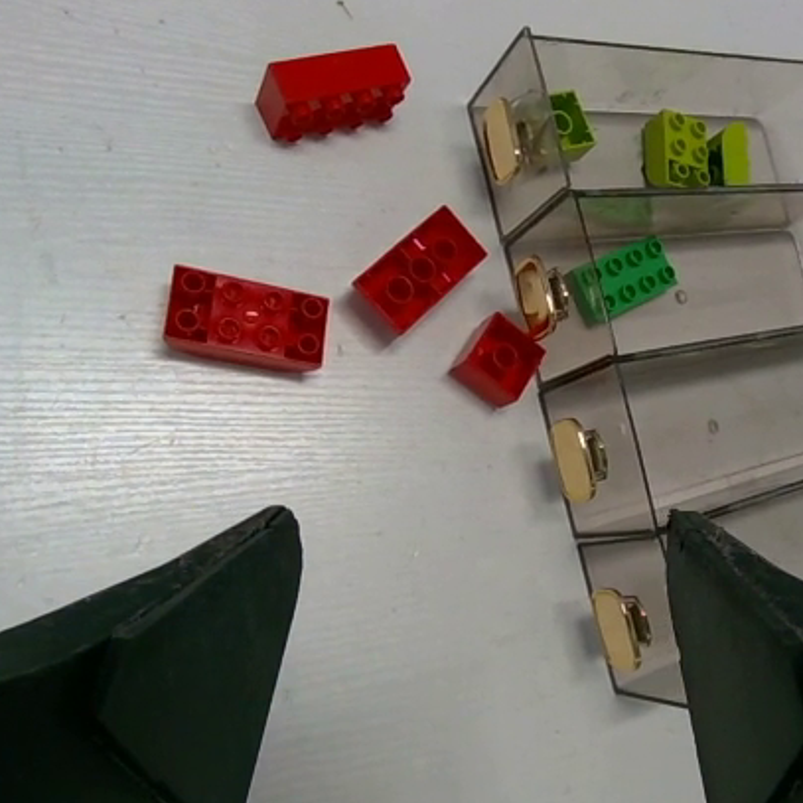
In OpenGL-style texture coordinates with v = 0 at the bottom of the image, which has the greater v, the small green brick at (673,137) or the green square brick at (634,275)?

The small green brick.

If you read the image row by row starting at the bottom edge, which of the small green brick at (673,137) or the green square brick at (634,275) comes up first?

The green square brick.

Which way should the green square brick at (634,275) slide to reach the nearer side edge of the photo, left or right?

Right.

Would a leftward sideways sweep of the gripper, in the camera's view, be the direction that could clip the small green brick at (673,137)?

No.

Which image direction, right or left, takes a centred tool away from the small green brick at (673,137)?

Left.

